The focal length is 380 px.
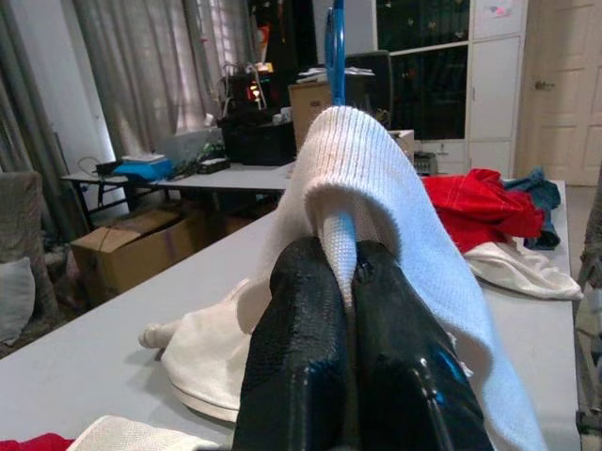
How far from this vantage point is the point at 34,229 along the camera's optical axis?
1.16 metres

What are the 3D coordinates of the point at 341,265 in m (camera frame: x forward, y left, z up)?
(0.076, -0.007, -0.008)

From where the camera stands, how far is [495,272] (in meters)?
0.60

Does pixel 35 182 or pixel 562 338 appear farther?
pixel 35 182

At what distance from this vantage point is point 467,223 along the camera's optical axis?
2.181 ft

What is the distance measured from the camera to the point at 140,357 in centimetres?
52.5

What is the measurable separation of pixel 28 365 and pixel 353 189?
645 mm

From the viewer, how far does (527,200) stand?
24.87 inches

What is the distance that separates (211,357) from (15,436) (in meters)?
0.23

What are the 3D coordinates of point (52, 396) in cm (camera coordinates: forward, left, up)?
(47.3, 31.9, -21.2)

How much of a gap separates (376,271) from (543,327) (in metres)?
0.54

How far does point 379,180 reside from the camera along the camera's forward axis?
0.274ft

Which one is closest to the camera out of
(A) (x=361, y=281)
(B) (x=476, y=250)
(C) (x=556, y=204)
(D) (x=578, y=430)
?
(A) (x=361, y=281)

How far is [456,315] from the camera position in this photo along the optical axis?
9.6 cm

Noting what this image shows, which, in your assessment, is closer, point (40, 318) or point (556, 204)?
point (556, 204)

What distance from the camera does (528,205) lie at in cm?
61.9

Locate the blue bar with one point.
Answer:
(336, 55)
